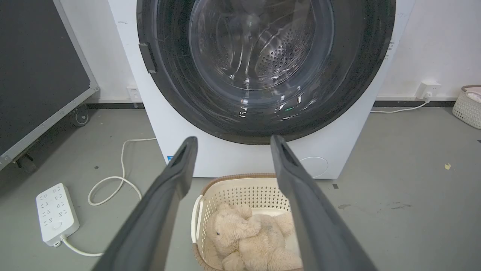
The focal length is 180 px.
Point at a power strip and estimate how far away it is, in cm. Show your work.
Location: (57, 215)
Edge pixels: (39, 221), (74, 209)
Apparent span = √((74 - 39)² + (221 - 209)²) = 37 px
Actual span ≈ 11.5 cm
Depth = focal length · actual span / apparent span = 180 · 11.5 / 37 = 55.9 cm
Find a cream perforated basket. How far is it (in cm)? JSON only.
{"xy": [251, 189], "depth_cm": 54.9}
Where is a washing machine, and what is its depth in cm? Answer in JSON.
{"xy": [257, 69], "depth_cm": 46.9}
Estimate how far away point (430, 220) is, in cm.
54.6
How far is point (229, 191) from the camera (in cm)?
54.6
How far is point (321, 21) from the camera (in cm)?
38.2
